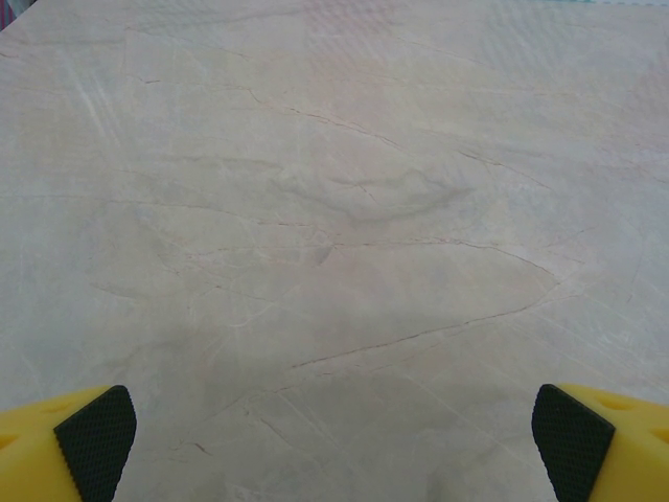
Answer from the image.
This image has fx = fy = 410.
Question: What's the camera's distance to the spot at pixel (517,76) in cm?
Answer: The camera is separated from the spot at pixel (517,76) by 27.4 cm.

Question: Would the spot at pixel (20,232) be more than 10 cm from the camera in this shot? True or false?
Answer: true

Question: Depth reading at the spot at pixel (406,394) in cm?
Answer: The camera is separated from the spot at pixel (406,394) by 14.7 cm.

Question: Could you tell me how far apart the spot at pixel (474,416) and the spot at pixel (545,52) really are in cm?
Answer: A straight line from the spot at pixel (474,416) to the spot at pixel (545,52) would be 27.3 cm long.

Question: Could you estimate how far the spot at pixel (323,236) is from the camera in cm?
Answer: The distance between the lens and the spot at pixel (323,236) is 19.0 cm.

